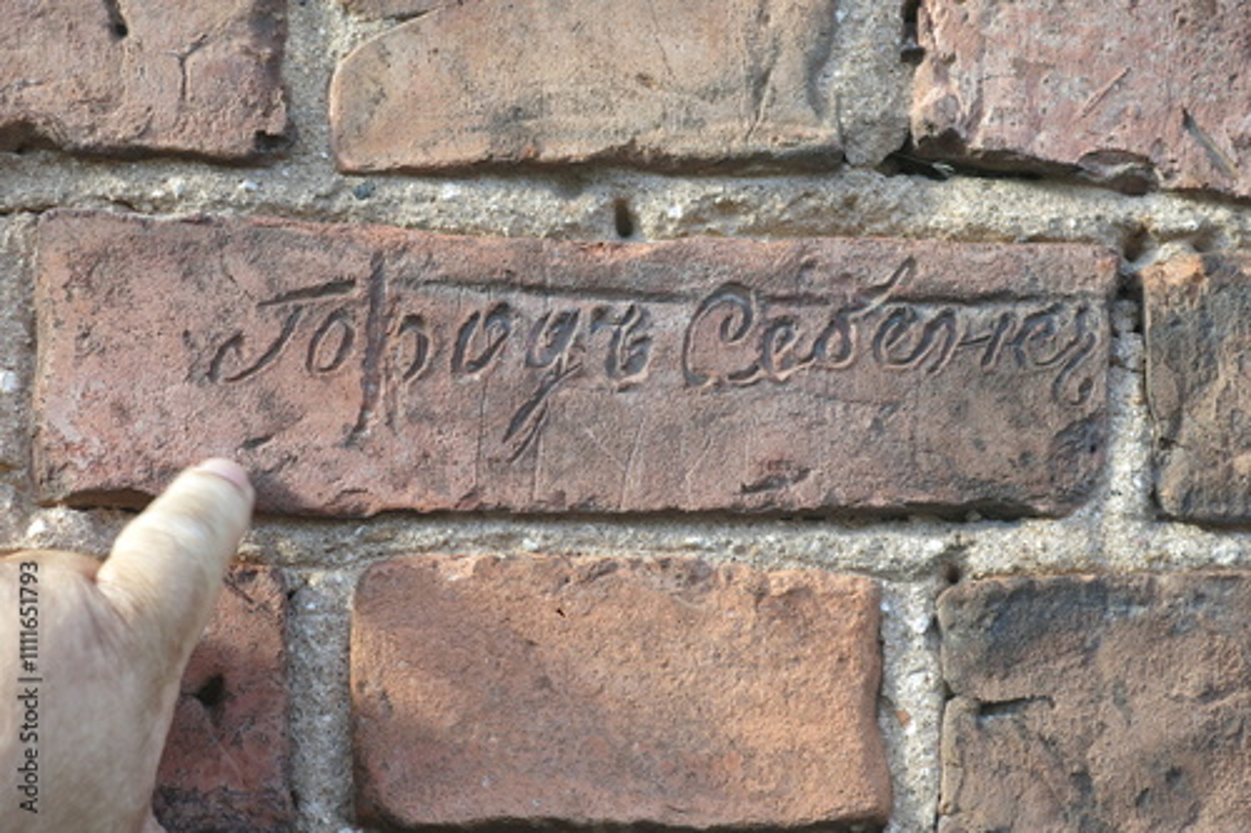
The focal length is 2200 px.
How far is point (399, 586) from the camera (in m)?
0.522
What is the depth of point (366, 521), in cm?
52.6
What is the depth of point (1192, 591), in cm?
53.3
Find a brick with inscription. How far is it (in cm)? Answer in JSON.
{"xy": [569, 371], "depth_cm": 53.0}
